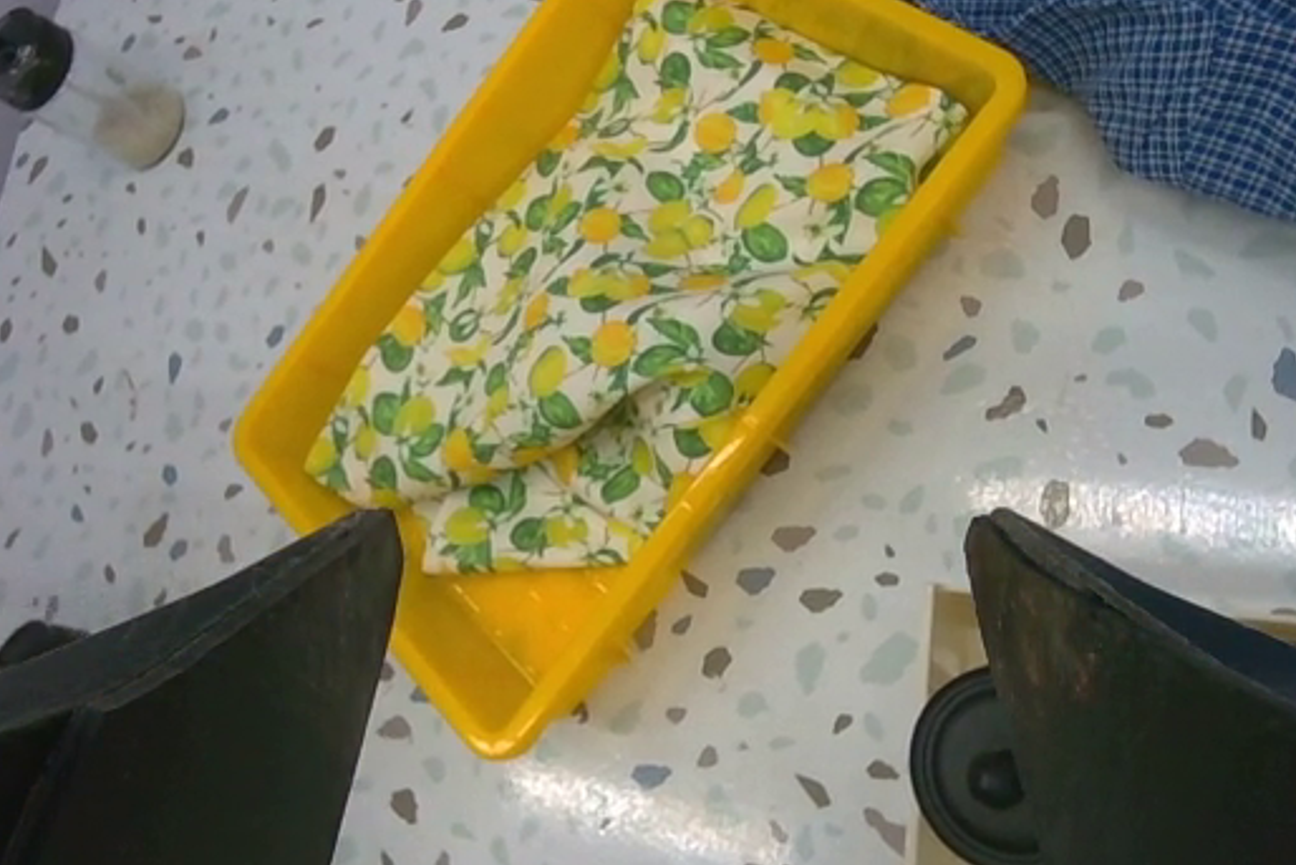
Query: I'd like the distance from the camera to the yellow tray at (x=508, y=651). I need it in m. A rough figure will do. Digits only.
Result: 0.50
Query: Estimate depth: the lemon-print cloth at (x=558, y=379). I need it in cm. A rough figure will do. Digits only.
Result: 45
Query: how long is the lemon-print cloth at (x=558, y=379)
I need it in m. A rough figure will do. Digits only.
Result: 0.32
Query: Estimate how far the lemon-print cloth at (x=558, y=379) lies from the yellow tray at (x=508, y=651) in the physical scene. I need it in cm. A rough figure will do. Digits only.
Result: 15
